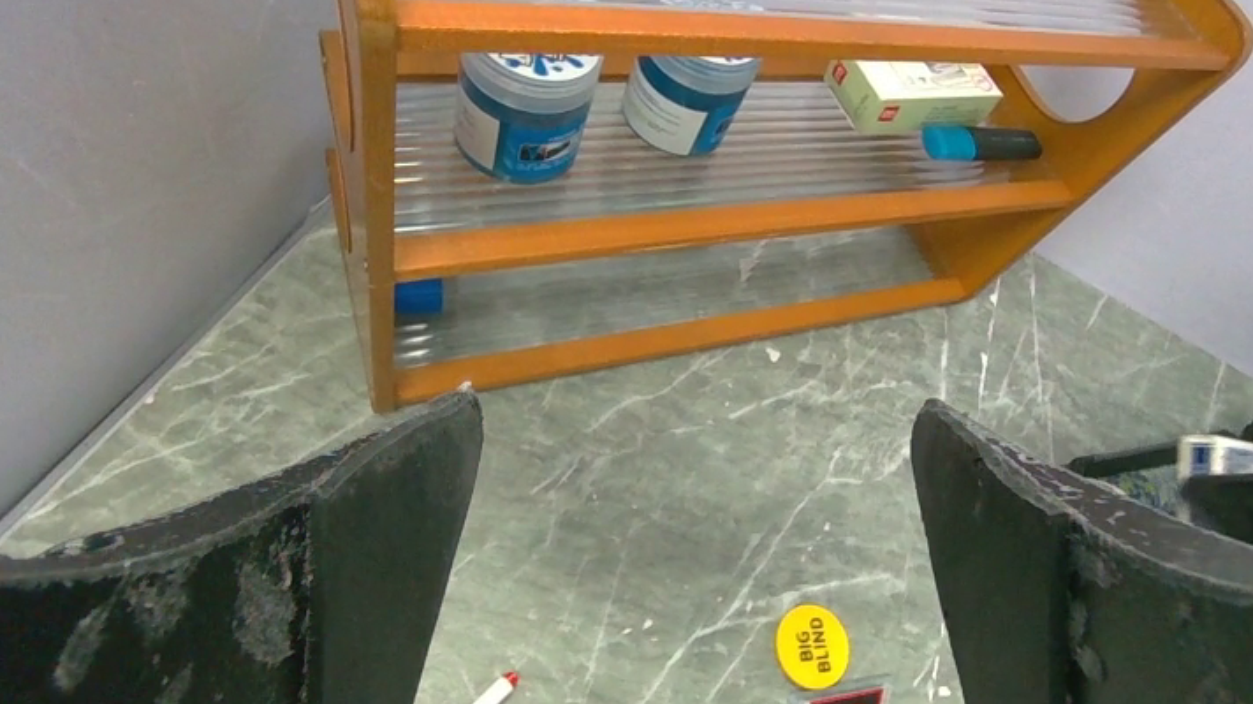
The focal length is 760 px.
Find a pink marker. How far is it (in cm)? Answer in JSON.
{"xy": [498, 690], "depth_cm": 40.2}
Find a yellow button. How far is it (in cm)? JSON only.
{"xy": [810, 630], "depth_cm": 48.1}
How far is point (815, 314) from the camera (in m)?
0.60
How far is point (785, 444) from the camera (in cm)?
55.2
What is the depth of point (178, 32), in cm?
34.2
